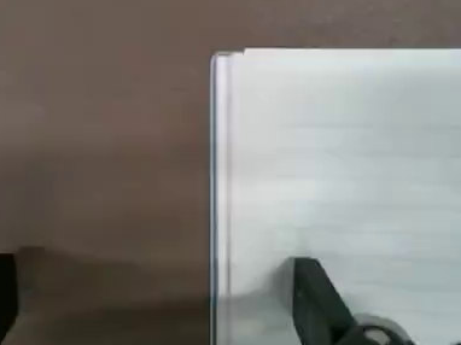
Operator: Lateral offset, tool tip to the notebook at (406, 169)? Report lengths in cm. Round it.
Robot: Right by 8 cm.
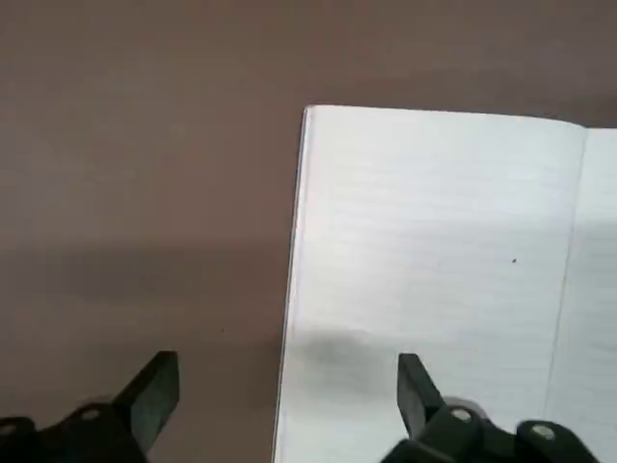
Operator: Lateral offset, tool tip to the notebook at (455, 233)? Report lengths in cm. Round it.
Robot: Right by 9 cm.
